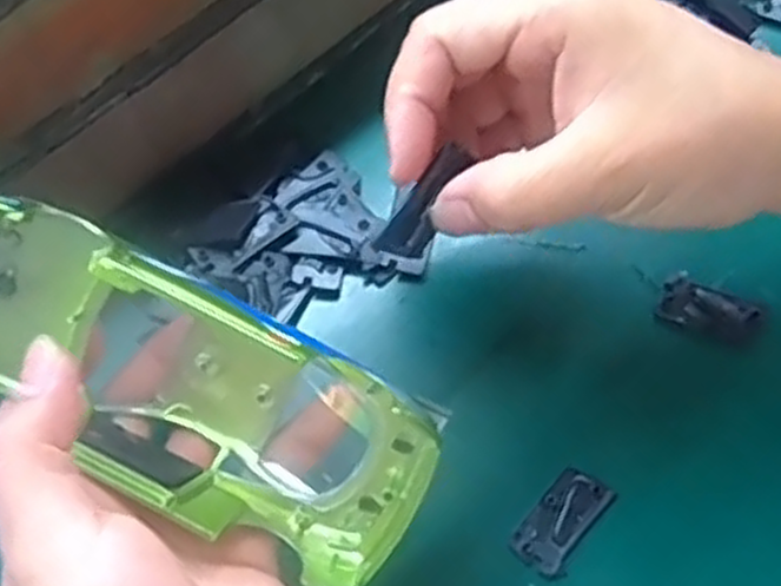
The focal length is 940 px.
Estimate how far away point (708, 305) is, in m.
0.31
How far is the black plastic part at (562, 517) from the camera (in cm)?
29.0
